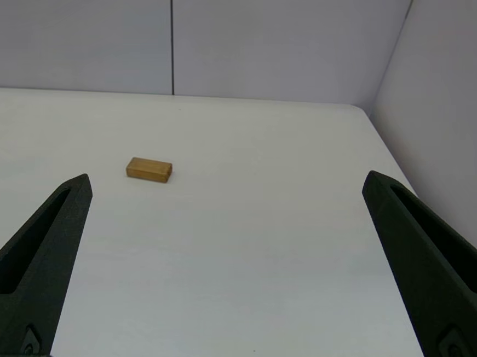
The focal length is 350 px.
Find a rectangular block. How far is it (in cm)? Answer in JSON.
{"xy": [149, 169], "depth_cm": 48.0}
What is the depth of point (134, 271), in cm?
36.8
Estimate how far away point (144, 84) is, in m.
0.669
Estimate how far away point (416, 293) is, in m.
0.090
